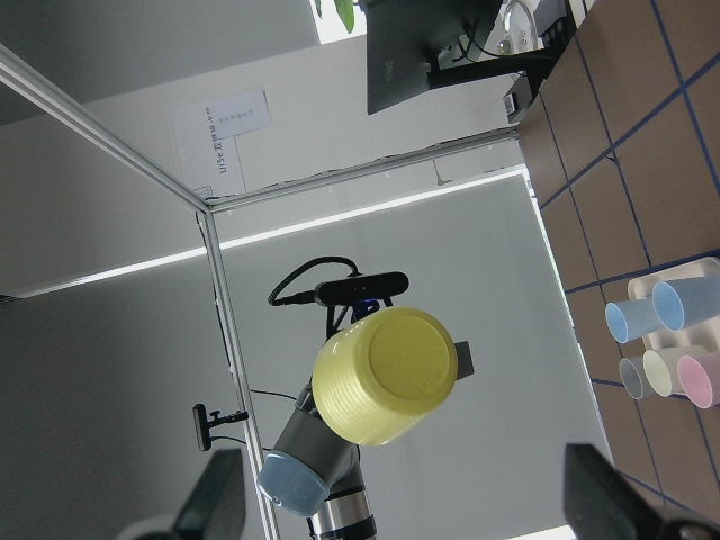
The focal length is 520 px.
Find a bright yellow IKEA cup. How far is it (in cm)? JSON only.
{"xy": [386, 370], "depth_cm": 30.1}
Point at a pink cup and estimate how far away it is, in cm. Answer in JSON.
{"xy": [699, 371], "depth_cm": 74.3}
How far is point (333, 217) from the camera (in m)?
2.589
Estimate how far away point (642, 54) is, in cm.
82.3
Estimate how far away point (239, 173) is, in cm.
275.9
